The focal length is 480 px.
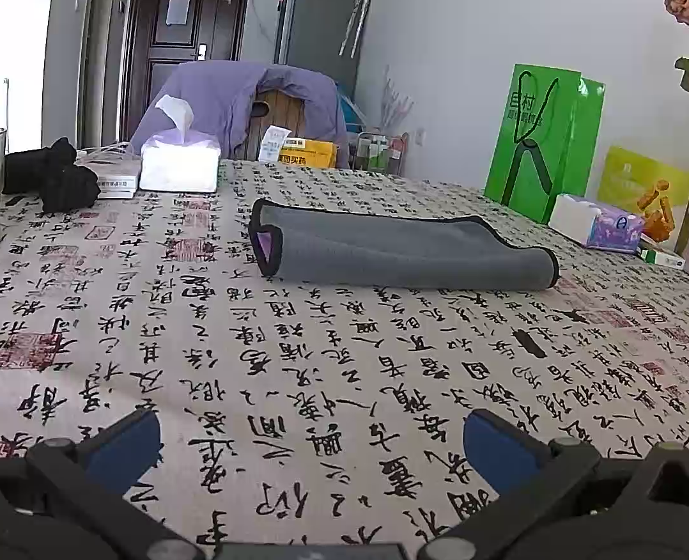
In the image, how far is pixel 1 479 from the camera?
0.07 metres

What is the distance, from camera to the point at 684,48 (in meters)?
0.76

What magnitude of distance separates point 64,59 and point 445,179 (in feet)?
8.47

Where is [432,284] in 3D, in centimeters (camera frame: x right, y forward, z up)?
(7.9, 42.4, -0.3)

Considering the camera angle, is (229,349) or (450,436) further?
(229,349)

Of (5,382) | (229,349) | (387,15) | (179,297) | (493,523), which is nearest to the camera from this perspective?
(493,523)

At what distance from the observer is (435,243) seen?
51.7 cm

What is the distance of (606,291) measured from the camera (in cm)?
51.7

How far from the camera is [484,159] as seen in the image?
65.66 inches

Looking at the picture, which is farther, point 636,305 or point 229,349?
point 636,305

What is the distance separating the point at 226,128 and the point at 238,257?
0.83 meters

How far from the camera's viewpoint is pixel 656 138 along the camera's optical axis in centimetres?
87.6

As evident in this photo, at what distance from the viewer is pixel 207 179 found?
0.59m

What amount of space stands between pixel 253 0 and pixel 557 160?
4.59 meters

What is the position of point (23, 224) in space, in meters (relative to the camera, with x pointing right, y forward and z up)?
(-0.335, 0.418, 0.062)

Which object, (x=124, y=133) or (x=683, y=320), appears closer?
(x=683, y=320)

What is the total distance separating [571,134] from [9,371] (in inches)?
32.28

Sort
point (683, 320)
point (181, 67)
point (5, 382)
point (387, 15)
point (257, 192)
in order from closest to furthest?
point (5, 382) < point (683, 320) < point (257, 192) < point (181, 67) < point (387, 15)

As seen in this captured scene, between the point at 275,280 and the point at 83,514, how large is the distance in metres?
0.33

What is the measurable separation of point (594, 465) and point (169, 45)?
5.21 metres

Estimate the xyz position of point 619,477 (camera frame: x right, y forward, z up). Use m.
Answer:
(0.057, 0.079, -0.039)

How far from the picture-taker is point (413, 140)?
225.4cm

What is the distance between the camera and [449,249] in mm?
504
